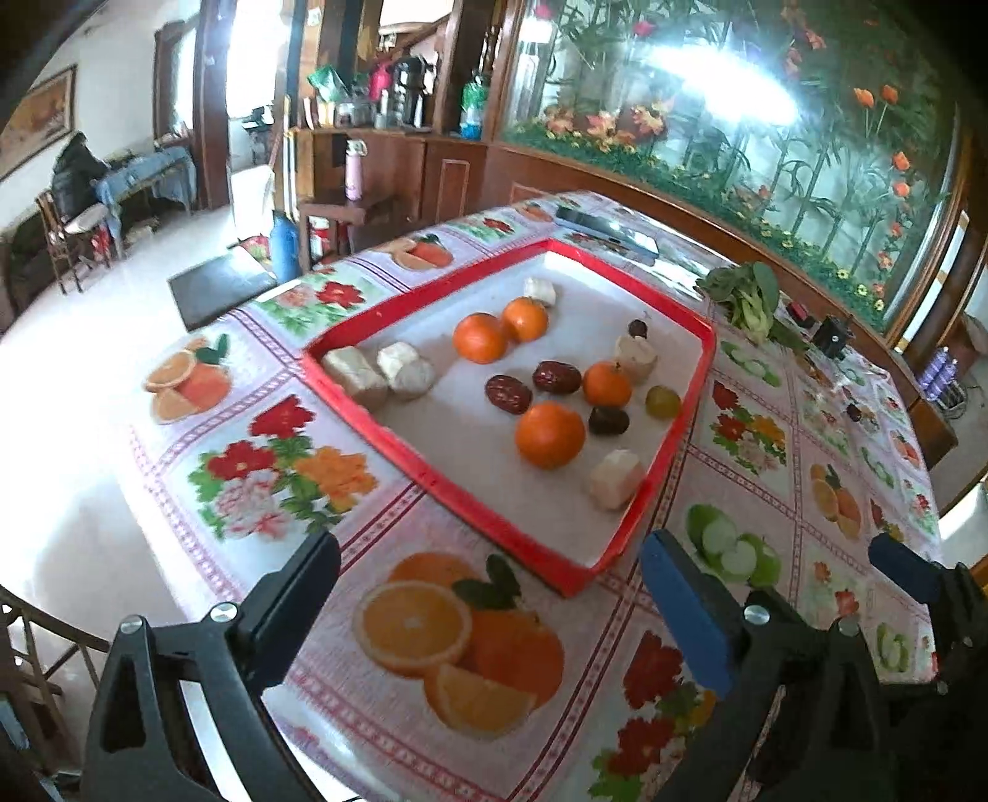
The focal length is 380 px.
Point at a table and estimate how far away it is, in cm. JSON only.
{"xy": [772, 511], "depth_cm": 21.4}
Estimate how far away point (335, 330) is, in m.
0.218
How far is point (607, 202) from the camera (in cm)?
63.7
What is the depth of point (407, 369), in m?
0.207
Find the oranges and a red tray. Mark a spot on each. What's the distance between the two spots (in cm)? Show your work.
Oranges: pixel (550, 434), depth ~ 19.0 cm
Red tray: pixel (494, 525), depth ~ 15.7 cm
Difference in the image plane ~ 4.8 cm
Depth difference = 19.0 - 15.7 = 3.3 cm
Distance = sqrt(difference in the image plane**2 + depth difference**2) = sqrt(4.8**2 + 3.3**2) = 5.8 cm
